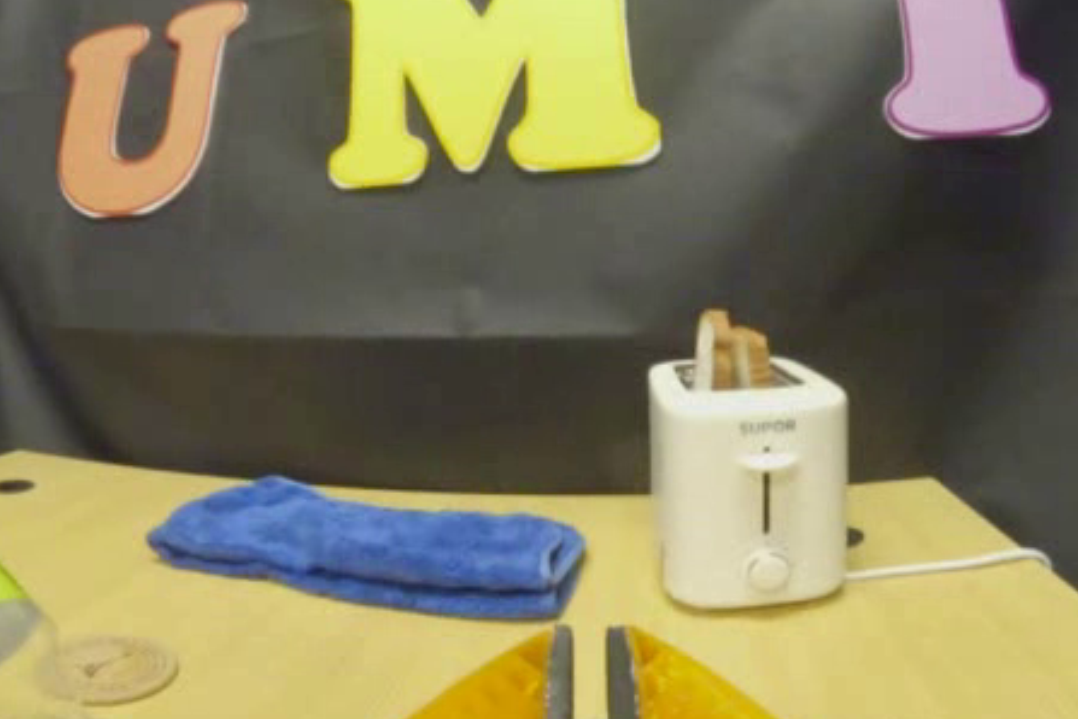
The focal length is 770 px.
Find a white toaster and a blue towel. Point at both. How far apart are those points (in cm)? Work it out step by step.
White toaster: pixel (741, 442), depth ≈ 46.9 cm
Blue towel: pixel (440, 563), depth ≈ 51.0 cm
Difference in the image plane ≈ 23.1 cm
Depth difference = 51.0 - 46.9 = 4.1 cm
Distance = √(difference in the image plane² + depth difference²) = √(23.1² + 4.1²) = 23.5 cm
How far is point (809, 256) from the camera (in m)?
0.689
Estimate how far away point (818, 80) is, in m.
0.673
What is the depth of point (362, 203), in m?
0.783
